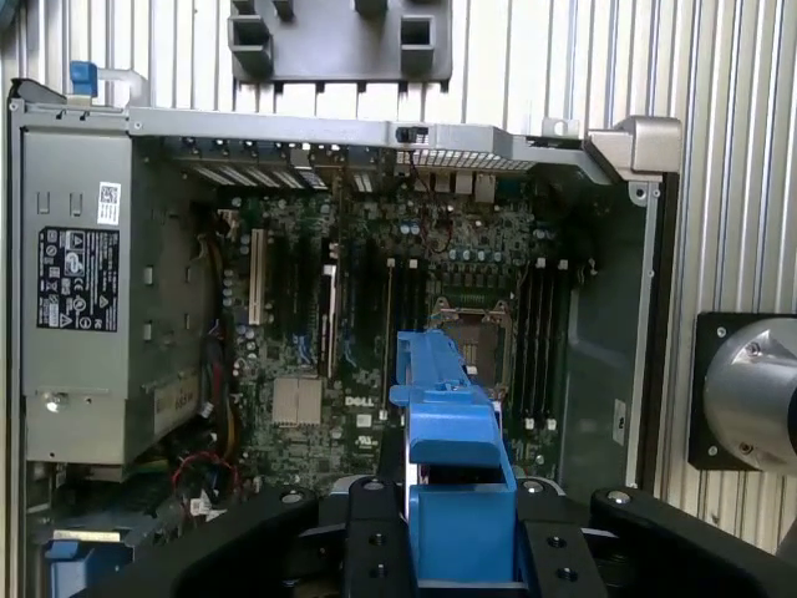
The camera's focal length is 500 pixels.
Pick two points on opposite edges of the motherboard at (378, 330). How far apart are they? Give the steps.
Actual size: about 31.2 cm
Edges: (233, 337), (566, 323)
Size in pixels = sqrt((566 - 233)^2 + (337 - 323)^2) = 333 px
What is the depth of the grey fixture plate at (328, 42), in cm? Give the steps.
Actual size: about 16.9 cm
Edges: (269, 41), (451, 41)
Size in pixels = 451 - 269 = 182 px
Depth = focal length * actual size / size in pixels = 500 * 16.9 / 182 = 46.4 cm
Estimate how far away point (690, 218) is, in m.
0.477
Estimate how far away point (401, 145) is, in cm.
30.4
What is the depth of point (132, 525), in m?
0.347
